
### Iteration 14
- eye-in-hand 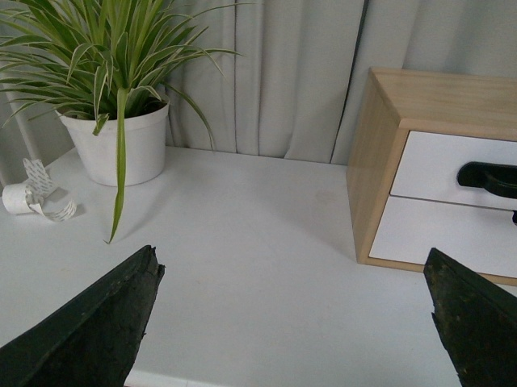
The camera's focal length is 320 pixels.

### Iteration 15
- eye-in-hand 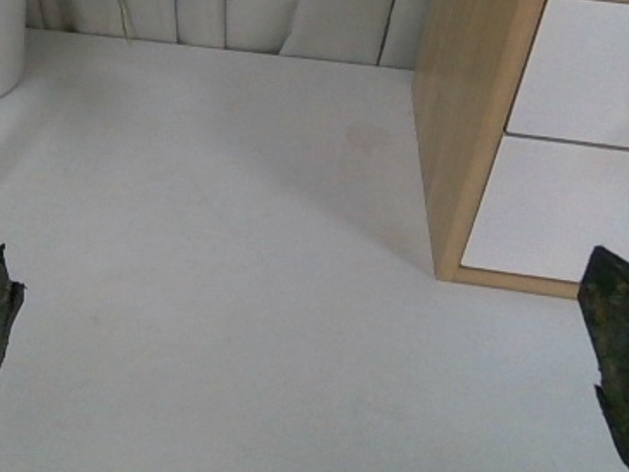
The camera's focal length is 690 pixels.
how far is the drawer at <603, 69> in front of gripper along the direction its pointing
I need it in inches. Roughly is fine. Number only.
10
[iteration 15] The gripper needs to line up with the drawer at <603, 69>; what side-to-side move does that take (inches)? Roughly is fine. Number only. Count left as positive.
-7
